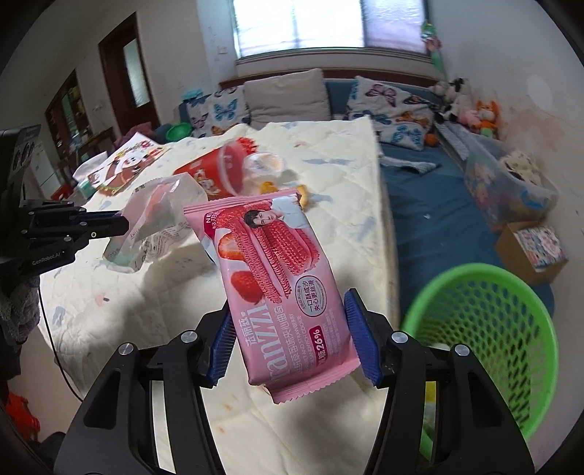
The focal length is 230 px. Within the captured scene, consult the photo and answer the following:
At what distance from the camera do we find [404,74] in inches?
51.91

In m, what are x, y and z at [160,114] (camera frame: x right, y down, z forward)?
(-1.432, -1.292, 1.849)

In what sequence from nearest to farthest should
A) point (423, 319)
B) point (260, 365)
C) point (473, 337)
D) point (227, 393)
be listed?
point (260, 365), point (227, 393), point (423, 319), point (473, 337)

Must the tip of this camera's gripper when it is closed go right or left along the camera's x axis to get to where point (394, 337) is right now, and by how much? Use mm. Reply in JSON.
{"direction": "right", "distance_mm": 36}

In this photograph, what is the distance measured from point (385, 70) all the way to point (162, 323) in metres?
2.308

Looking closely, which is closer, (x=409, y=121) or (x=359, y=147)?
(x=359, y=147)

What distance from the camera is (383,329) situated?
0.079m

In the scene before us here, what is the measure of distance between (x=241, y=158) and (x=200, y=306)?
22.5cm

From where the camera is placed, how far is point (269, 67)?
1.855 m

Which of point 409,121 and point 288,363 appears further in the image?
point 409,121

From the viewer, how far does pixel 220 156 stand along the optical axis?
0.282 m

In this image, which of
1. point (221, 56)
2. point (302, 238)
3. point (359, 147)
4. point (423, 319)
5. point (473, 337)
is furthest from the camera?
point (221, 56)

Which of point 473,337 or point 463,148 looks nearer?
point 473,337

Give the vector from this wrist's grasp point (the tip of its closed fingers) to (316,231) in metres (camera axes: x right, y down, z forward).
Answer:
(0.026, -0.041, 0.136)

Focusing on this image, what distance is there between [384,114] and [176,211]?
4.714ft

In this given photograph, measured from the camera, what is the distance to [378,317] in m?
0.087

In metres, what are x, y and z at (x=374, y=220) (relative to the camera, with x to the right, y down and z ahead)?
(0.100, -0.019, 0.266)

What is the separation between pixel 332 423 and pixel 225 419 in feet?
0.269

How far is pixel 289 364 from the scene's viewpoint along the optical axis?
0.085 metres

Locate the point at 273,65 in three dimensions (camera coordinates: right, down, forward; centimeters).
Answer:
(-21.4, -174.9, 183.2)

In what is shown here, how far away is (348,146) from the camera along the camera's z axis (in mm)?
426

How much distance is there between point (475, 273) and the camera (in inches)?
8.95

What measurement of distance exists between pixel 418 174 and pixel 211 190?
3.080ft

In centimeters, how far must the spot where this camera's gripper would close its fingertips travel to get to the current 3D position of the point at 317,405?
9.2

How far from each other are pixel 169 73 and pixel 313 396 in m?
2.494

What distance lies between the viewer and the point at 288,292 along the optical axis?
10.0cm

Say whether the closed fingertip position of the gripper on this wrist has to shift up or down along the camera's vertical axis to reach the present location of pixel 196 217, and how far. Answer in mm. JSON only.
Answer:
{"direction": "up", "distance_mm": 47}
